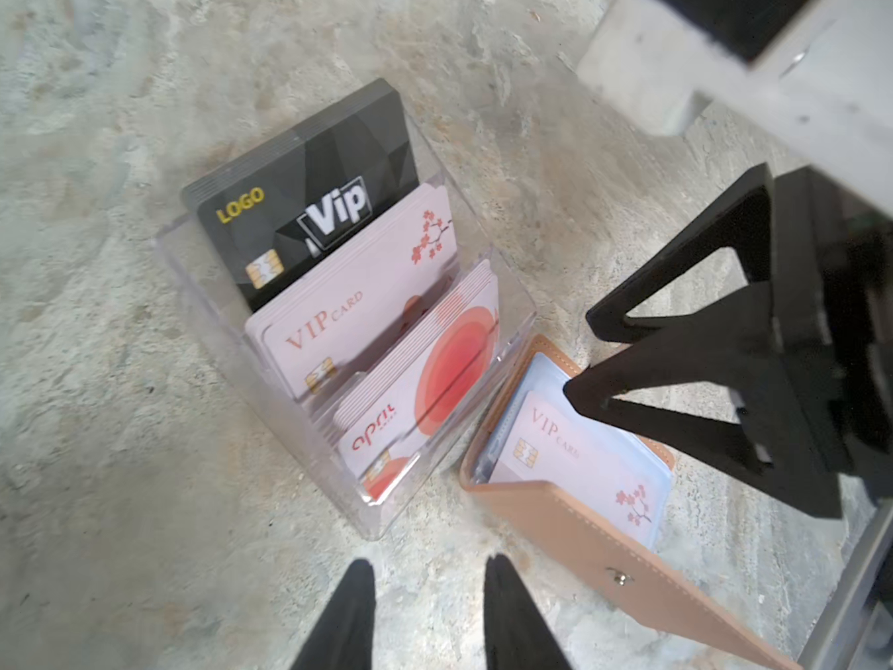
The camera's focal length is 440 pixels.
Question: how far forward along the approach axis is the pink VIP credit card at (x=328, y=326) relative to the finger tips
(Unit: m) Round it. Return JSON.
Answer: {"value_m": 0.07}

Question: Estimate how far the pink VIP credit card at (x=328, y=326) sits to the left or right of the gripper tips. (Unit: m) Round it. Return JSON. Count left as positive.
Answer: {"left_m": 0.03}

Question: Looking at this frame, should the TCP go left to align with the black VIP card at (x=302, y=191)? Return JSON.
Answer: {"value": true}

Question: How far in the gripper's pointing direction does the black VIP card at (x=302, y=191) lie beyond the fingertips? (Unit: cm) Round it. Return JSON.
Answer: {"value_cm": 8}

